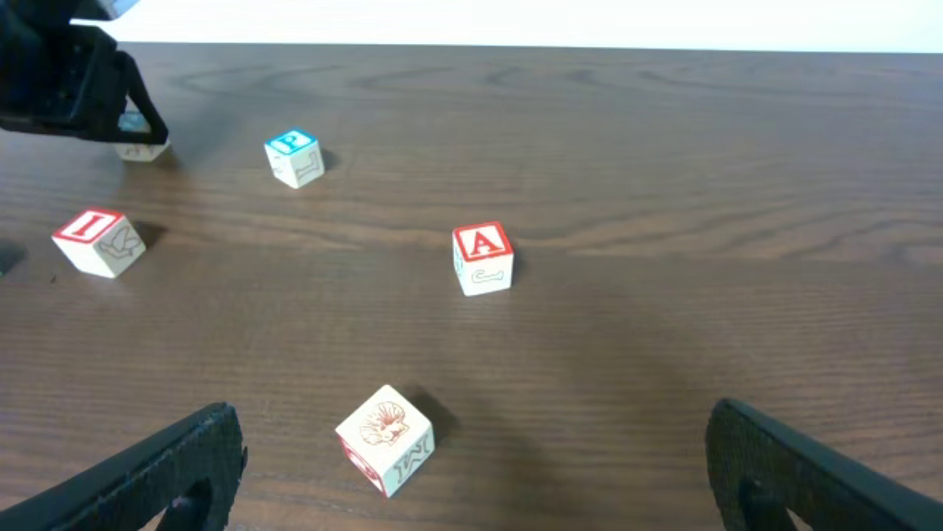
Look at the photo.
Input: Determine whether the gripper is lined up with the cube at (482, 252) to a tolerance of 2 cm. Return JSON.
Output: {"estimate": false}
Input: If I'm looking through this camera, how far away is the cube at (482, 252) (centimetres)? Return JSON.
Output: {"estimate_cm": 27.8}
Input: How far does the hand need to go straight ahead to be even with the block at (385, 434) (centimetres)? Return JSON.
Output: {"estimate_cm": 8.2}
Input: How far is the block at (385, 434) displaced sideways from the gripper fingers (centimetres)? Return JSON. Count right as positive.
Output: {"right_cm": -3.5}
